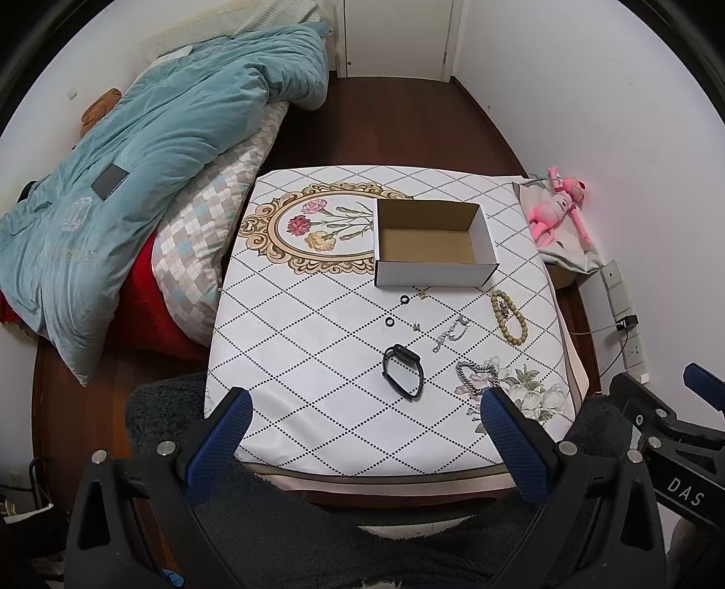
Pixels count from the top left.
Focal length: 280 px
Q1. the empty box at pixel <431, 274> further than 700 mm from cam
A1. no

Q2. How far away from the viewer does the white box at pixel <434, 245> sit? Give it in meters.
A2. 0.450 m

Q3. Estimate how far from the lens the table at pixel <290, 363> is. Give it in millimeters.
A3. 372 mm

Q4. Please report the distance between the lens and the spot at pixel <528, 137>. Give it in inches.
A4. 38.5 in

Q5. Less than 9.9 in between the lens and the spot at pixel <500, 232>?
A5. no

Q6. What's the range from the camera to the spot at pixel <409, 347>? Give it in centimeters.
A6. 38.3 cm

